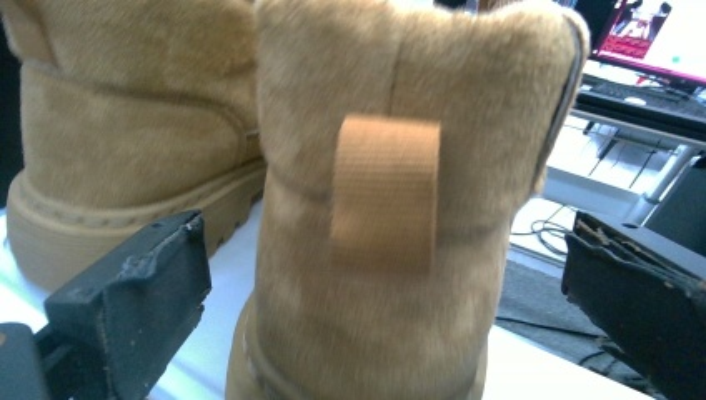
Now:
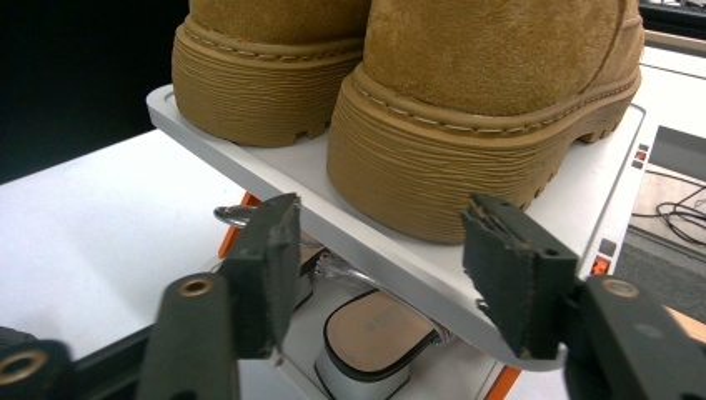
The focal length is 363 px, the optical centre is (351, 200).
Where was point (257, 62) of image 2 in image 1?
[107, 229]
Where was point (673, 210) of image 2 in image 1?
[543, 227]
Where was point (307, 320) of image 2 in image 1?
out of view
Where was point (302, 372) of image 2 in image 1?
out of view
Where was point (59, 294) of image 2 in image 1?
out of view
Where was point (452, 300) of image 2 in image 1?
out of view
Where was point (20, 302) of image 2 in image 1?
out of view
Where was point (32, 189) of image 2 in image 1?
out of view
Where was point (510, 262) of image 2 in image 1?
on the gripper
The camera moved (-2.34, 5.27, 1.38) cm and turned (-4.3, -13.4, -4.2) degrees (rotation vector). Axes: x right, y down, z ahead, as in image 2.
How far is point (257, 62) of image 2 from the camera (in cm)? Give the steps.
In image 1: (107, 229)
Lens distortion: small
Without the rotation = (107, 229) rotated by (4.3, 13.4, 4.2) degrees = (215, 187)
Shift in y = 187 − 62 = 125 px
Pixels from centre = 187 − 200 = -13 px
Depth = (focal length × move down − pixels from centre × move ahead) ÷ shift = (363 × 5.27 − (-13) × 1.38) ÷ 125 = (1913.01 − (-17.94)) ÷ 125 = 1930.95 ÷ 125 = 15.4 cm
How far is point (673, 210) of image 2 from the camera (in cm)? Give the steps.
In image 1: (543, 227)
Lens distortion: small
Without the rotation = (543, 227) rotated by (4.3, 13.4, 4.2) degrees = (666, 222)
Shift in y = 222 − 210 = 12 px
Pixels from centre = 222 − 200 = 22 px
Depth = (focal length × move down − pixels from centre × move ahead) ÷ shift = (363 × 5.27 − 22 × 1.38) ÷ 12 = (1913.01 − 30.36) ÷ 12 = 1882.65 ÷ 12 = 156.9 cm
